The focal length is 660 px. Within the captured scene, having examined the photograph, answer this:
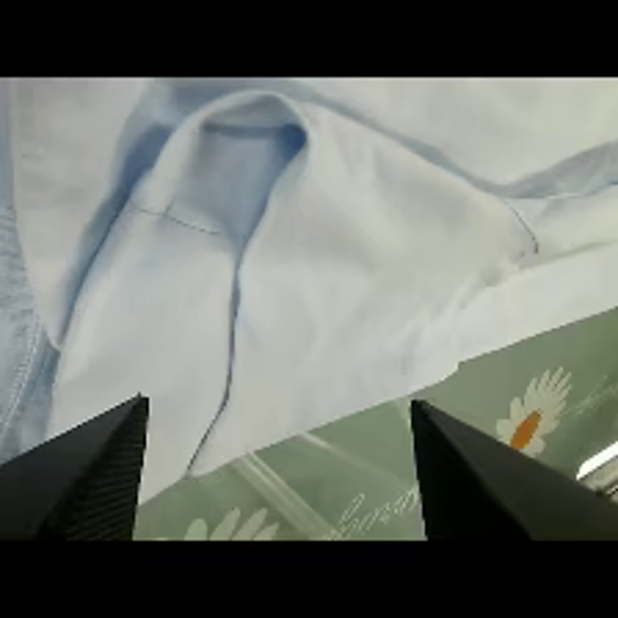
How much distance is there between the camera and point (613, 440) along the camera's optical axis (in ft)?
2.29

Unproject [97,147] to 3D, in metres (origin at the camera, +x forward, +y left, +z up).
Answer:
(0.200, 0.057, 0.052)

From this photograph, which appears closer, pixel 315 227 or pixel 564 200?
pixel 315 227

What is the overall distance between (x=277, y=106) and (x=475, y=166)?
0.13m

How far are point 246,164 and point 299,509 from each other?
204mm

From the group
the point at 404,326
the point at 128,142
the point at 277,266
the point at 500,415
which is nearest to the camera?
the point at 128,142

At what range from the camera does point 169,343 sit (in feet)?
0.83

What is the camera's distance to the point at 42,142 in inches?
7.43

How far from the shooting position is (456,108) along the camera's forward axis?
0.30 metres

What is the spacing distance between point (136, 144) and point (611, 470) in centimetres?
71.4

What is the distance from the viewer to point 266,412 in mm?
308

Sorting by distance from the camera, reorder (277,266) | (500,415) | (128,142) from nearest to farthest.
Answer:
(128,142), (277,266), (500,415)

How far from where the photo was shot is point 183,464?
11.29 inches

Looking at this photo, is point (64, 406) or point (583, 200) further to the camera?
point (583, 200)

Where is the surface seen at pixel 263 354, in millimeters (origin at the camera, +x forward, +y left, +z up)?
(289, 11, -15)

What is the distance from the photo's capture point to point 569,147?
0.38m

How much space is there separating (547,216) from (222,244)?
0.24 meters

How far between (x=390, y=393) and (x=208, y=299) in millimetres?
155

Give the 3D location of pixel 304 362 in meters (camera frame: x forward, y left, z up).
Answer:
(0.310, -0.008, -0.020)

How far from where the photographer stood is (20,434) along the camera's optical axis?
0.745 ft

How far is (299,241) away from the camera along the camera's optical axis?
0.895 feet

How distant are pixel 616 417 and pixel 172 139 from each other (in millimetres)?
607

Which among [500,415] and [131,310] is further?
[500,415]
